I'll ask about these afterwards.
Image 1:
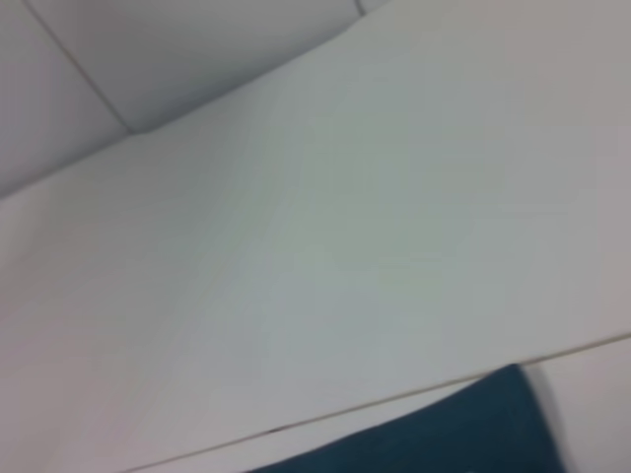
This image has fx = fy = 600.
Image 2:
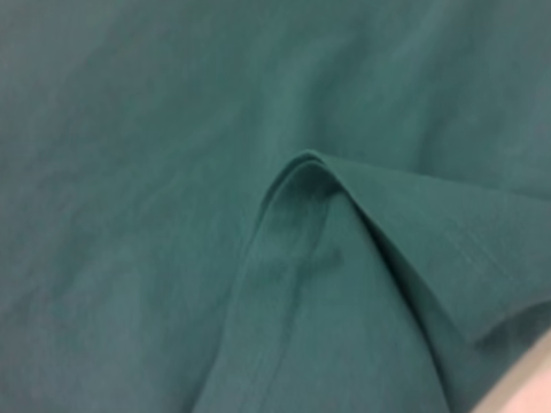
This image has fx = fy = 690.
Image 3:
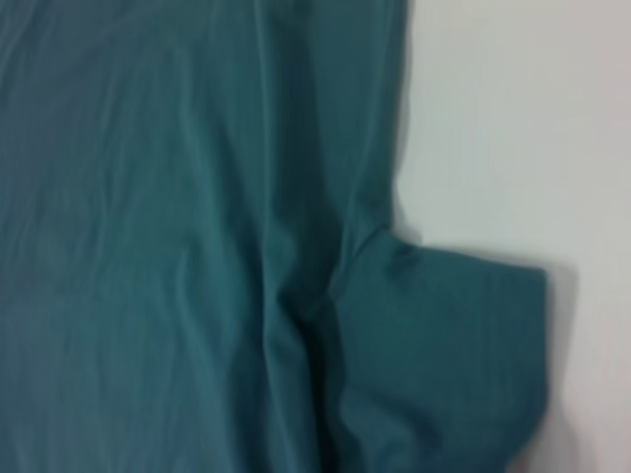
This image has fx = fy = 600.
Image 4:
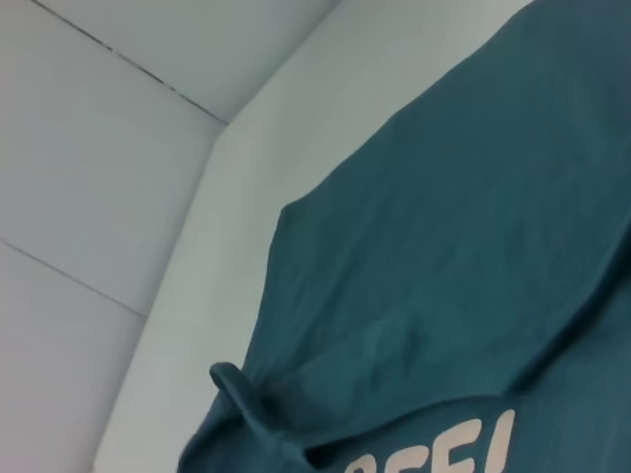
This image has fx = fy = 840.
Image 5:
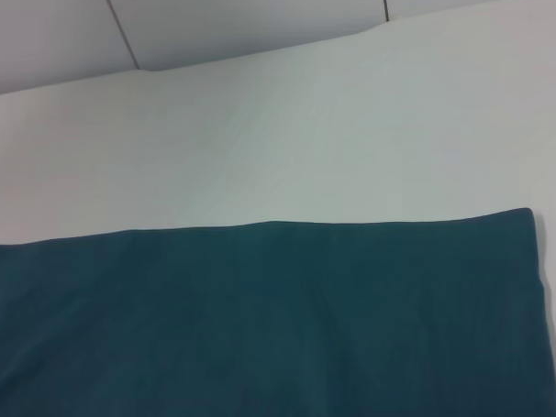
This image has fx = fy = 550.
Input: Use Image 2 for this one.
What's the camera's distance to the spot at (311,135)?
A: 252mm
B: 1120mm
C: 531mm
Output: A
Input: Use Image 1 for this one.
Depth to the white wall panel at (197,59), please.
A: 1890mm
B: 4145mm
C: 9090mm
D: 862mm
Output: D
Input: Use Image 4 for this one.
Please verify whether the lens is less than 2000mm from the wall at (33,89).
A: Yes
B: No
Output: A
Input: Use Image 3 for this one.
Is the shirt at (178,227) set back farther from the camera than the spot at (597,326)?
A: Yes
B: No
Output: A
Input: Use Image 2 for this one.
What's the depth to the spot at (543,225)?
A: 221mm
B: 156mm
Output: A
